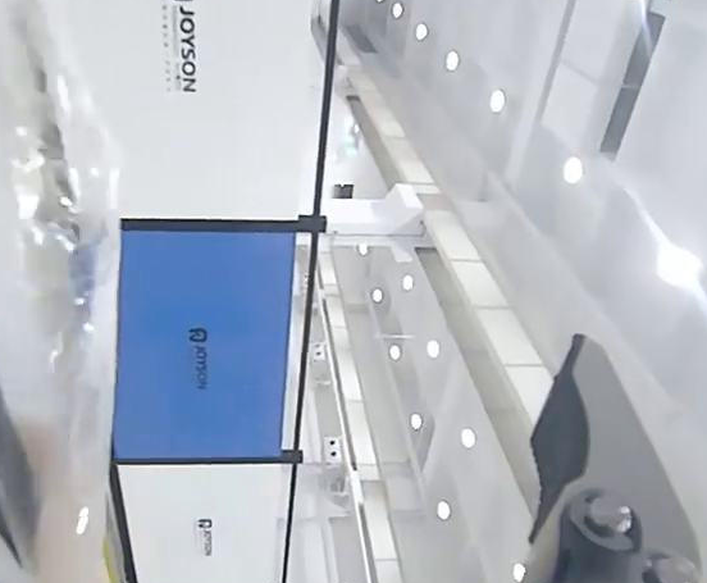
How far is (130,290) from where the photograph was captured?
255.9 cm

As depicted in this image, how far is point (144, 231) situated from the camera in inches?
95.77

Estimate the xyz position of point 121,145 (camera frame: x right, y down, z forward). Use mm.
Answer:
(-870, -556, 2228)

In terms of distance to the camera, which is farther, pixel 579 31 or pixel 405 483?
pixel 405 483

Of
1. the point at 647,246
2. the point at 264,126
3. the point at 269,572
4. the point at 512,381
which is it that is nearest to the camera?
the point at 264,126

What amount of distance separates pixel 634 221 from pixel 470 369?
7.237 ft

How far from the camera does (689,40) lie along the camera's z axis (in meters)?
5.019

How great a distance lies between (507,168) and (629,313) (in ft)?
6.748

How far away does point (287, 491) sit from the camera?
11.063 ft

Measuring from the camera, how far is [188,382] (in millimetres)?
2872

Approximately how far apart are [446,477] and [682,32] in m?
4.726

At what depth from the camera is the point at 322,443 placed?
635.8cm

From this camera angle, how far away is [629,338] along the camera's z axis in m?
5.608

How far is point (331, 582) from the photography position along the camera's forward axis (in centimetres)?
602.3

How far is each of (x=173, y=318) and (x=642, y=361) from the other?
14.221 ft

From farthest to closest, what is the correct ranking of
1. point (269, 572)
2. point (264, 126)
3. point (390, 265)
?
point (390, 265), point (269, 572), point (264, 126)

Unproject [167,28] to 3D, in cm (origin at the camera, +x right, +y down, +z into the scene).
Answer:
(-63.6, -90.9, 205.5)

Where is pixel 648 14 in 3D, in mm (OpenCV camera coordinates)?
(2372, -2238, 5289)

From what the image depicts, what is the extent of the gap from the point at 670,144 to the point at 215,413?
4280 millimetres

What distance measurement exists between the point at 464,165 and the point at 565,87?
1415mm

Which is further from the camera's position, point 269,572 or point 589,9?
point 589,9

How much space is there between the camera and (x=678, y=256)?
16.803ft

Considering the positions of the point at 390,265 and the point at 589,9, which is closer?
the point at 589,9
